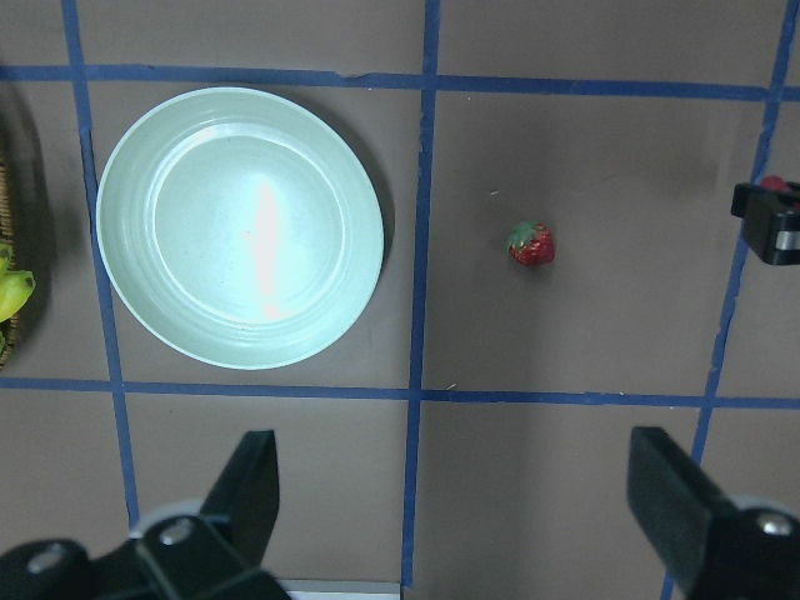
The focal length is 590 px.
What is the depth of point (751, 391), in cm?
47.4
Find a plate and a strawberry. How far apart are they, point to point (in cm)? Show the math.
Plate: at (240, 225), depth ≈ 42.4 cm
Strawberry: at (531, 246), depth ≈ 40.9 cm
Difference across the image ≈ 20.9 cm
Depth difference = 42.4 − 40.9 = 1.5 cm
Distance = √(difference across the image² + depth difference²) = √(20.9² + 1.5²) = 21.0 cm
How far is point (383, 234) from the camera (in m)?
0.412
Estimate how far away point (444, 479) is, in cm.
49.9
